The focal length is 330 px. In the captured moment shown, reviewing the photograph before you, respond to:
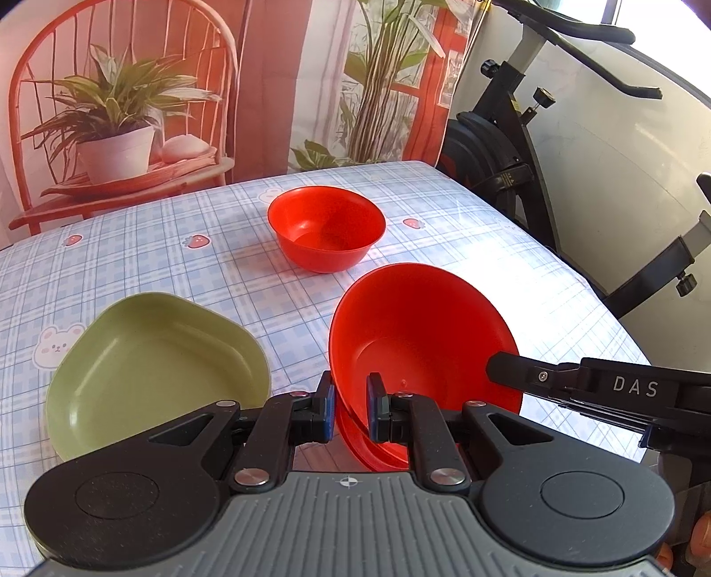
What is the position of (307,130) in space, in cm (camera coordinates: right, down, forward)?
(-7.8, -31.6, 56.5)

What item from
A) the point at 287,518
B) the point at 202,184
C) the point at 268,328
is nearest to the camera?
the point at 287,518

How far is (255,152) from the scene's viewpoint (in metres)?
0.550

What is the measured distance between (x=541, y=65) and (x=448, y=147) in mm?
449

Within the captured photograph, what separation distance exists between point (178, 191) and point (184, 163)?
51mm

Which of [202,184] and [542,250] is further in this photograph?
[202,184]

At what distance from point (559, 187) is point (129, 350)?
3.538 feet

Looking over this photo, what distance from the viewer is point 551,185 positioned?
2.754ft

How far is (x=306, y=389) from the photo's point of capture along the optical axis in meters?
0.229

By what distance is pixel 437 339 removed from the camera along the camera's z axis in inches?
8.37

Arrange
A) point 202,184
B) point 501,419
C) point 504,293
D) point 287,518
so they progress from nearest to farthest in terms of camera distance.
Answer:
point 287,518
point 501,419
point 504,293
point 202,184

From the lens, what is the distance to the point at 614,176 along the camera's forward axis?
2.143 feet

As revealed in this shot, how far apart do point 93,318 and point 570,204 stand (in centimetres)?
110.6

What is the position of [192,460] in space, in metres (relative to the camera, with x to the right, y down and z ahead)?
(-0.035, 0.036, 0.061)

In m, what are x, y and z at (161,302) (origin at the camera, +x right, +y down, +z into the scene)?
(-0.130, 0.003, 0.206)

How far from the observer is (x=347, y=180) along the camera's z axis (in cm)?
46.0

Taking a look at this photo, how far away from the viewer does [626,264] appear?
704 mm

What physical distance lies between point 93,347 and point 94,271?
14.0 cm

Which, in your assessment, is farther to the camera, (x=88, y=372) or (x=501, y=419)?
(x=88, y=372)

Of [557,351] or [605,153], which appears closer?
[557,351]

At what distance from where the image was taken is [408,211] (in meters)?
0.422

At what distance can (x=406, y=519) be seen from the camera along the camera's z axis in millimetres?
47

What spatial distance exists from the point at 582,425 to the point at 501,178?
0.606m
